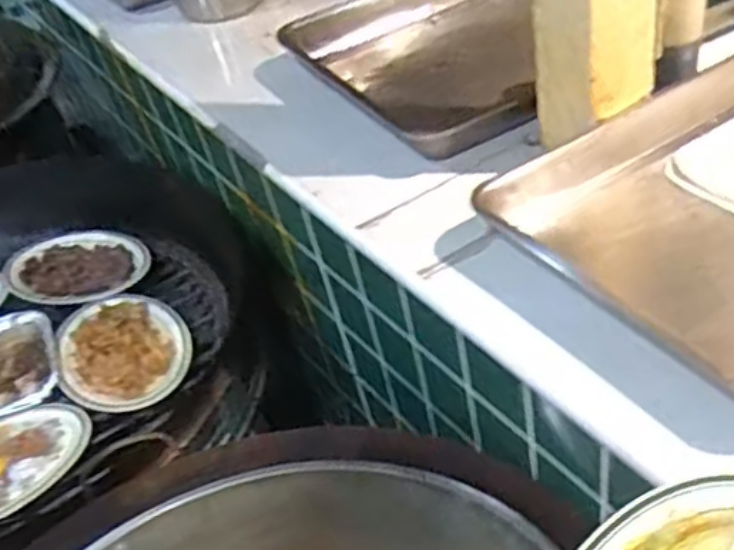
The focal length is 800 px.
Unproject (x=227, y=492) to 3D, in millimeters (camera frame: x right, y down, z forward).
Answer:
(-143, 232, 846)

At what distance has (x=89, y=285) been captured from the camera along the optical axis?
1.36 meters

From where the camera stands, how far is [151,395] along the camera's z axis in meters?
1.13

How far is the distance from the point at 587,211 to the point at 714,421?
0.31 meters

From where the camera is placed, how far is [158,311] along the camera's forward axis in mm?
1264

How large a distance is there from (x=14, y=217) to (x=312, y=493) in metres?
0.91

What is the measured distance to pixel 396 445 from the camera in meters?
0.85

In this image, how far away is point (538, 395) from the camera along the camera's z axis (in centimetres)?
70.2

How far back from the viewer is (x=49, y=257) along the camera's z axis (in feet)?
4.70

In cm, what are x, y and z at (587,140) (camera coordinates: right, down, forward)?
(24.0, -13.9, 87.3)

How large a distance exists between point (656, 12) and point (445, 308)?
0.38m

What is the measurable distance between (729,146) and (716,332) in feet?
0.99

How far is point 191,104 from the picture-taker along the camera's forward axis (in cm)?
126.4

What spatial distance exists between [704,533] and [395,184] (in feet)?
2.10

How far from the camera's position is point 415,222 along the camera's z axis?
2.977ft

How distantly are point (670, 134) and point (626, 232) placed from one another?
0.17 meters

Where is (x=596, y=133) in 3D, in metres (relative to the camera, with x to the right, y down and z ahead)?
(0.251, -0.148, 0.878)

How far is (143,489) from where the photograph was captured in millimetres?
891
